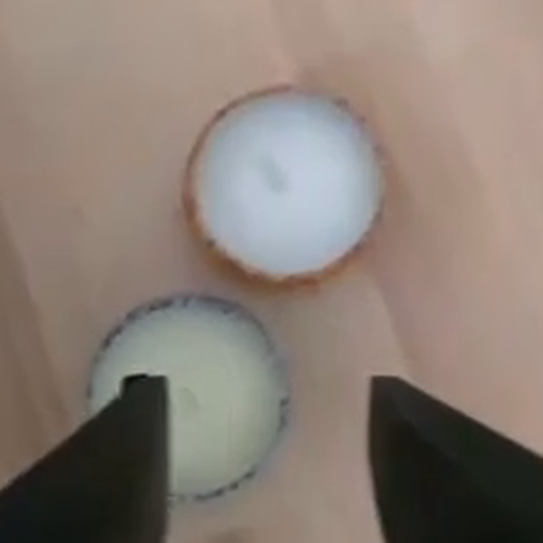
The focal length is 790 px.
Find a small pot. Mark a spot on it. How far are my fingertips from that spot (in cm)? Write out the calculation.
Where the fingertips would meet: at (275, 418), depth ~ 11.0 cm
Small pot: at (195, 393), depth ~ 23.6 cm
Ahead = object depth - fingertip depth = 23.6 - 11.0 = 12.6 cm
Right of the fingertips ~ -1.2 cm
Down from the fingertips ~ 1.5 cm
Straight-line distance = sqrt(ahead**2 + right**2 + down**2) = sqrt(12.6**2 + (-1.2)**2 + 1.5**2) = 12.7 cm
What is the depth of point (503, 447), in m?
0.080
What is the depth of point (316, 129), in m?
0.236
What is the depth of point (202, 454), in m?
0.232
